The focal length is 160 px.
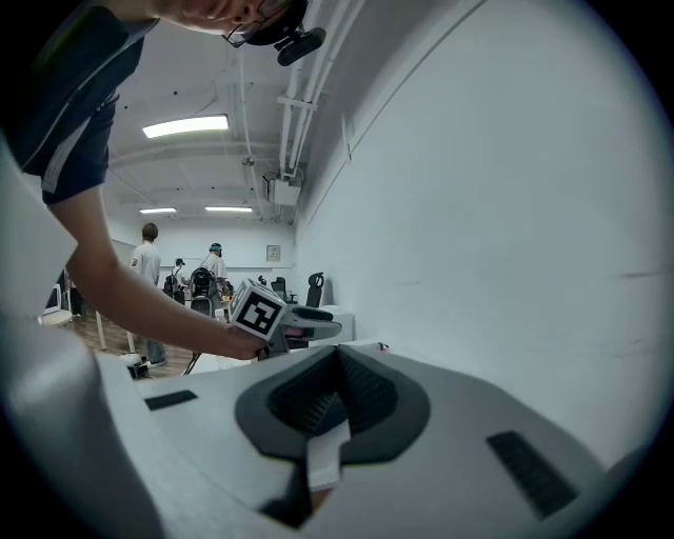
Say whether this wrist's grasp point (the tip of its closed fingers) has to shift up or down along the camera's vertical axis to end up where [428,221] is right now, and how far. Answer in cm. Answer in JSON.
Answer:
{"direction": "up", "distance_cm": 24.2}

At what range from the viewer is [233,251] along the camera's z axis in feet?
14.099

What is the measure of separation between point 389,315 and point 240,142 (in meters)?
3.309

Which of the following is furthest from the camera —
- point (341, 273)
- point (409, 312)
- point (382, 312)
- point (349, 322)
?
point (341, 273)

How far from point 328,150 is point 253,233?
145.82 inches

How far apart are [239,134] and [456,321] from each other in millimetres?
3540

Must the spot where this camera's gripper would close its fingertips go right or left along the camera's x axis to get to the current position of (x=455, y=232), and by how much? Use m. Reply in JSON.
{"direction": "right", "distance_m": 0.397}

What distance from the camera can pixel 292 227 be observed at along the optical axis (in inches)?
193.16

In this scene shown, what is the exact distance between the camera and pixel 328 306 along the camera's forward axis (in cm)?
125.1

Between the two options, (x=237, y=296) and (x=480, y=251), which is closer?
(x=237, y=296)

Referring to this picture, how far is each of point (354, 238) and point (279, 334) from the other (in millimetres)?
1017

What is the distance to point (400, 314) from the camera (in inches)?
28.02

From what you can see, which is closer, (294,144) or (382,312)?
(382,312)

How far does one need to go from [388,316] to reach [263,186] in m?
3.377

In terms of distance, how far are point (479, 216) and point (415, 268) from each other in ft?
1.049

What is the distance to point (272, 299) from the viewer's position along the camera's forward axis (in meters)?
0.227

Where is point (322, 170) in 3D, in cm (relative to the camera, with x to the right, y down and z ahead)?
(-21.1, -140.5, 201.7)

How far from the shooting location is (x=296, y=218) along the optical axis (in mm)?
4285

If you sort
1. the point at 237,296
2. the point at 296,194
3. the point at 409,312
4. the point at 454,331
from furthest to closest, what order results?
the point at 296,194
the point at 409,312
the point at 454,331
the point at 237,296

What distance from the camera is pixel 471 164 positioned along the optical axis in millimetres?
359

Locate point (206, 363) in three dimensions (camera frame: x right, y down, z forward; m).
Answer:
(-0.498, 0.357, 0.453)

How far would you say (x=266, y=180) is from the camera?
8.505ft

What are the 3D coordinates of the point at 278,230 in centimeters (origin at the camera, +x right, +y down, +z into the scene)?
(-186.6, -126.3, 477.1)

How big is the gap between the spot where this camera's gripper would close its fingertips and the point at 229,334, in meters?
0.219

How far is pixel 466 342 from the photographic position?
406mm

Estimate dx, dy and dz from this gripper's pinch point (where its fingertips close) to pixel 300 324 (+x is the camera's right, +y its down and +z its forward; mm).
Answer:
(-56, 40, 152)

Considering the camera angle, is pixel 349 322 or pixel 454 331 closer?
pixel 454 331
